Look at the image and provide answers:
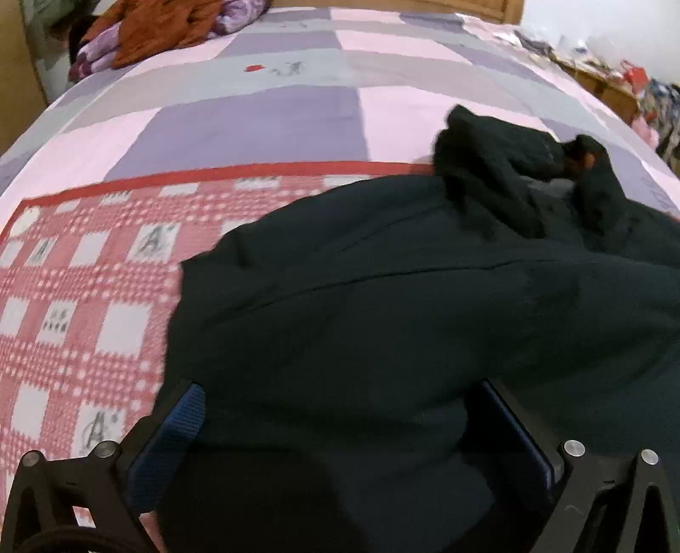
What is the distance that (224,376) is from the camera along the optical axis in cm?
9.7

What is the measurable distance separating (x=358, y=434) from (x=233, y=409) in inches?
1.92

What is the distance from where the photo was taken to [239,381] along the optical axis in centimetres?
9.6

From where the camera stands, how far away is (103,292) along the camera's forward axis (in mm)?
135

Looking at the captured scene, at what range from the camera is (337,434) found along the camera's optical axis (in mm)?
87

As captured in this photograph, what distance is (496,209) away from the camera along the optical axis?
13.7 cm

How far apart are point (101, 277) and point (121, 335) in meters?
0.052

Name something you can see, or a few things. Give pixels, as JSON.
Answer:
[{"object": "cluttered wooden cabinet", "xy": [616, 81]}, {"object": "large dark hooded garment", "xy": [403, 276]}]

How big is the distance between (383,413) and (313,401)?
0.026 meters

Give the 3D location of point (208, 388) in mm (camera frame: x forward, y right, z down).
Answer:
(96, -53, 45)

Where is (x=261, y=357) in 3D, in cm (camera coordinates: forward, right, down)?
(9.9, -3.0, 3.1)

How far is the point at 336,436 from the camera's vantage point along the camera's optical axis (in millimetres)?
87

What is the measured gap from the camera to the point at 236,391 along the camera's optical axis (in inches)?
3.76

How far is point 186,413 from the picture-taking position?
79 mm
